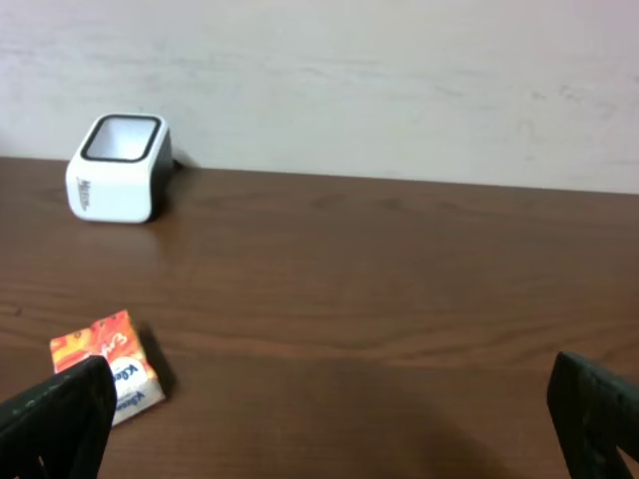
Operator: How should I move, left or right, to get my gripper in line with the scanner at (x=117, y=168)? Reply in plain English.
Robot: It's left for the scanner at (x=117, y=168).
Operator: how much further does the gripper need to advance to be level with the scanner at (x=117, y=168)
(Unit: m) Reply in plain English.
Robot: 0.359 m from the fingertips.
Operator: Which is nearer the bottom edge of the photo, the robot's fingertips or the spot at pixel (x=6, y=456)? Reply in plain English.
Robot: The spot at pixel (x=6, y=456) is closer to the bottom edge than the robot's fingertips.
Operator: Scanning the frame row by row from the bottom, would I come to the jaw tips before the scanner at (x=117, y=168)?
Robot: Yes.
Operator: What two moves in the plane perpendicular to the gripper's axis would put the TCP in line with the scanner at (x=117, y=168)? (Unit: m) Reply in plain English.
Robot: It's 0.216 m left and 0.047 m down.
